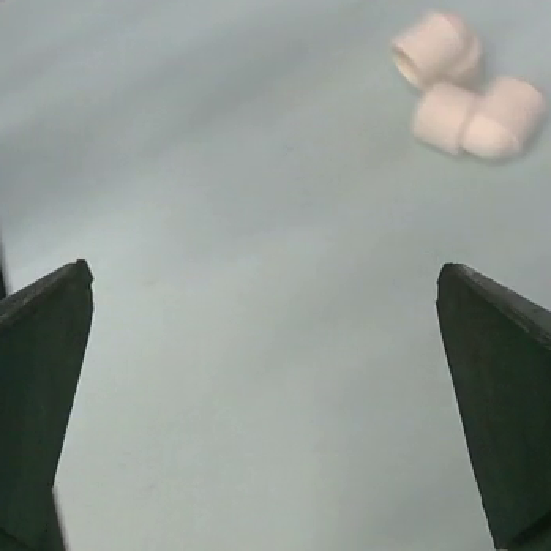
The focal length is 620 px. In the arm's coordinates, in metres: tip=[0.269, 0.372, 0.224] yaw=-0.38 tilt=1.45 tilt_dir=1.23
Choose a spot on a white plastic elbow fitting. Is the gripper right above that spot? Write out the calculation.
White plastic elbow fitting: pixel (439, 49)
Spot straight below the gripper: (385, 438)
Error right in the picture ≈ 0.059 m
Error up in the picture ≈ 0.189 m
Picture right, in the arm's axes = (cos(yaw), sin(yaw)) = (cos(-0.38), sin(-0.38)) = (0.929, -0.371)
Picture up, in the arm's axes = (-sin(yaw), cos(yaw)) = (0.371, 0.929)
Move = error right · picture right + error up · picture up = 0.059 · (0.929, -0.371) + 0.189 · (0.371, 0.929) = (0.125, 0.154) m
New position = tip + move = (0.269, 0.372) + (0.125, 0.154) = (0.394, 0.526) m
Distance to move = √(0.125² + 0.154²) = 0.198 m
Lined up (within 0.02 m)? 0.198 ≥ 0.02, so no
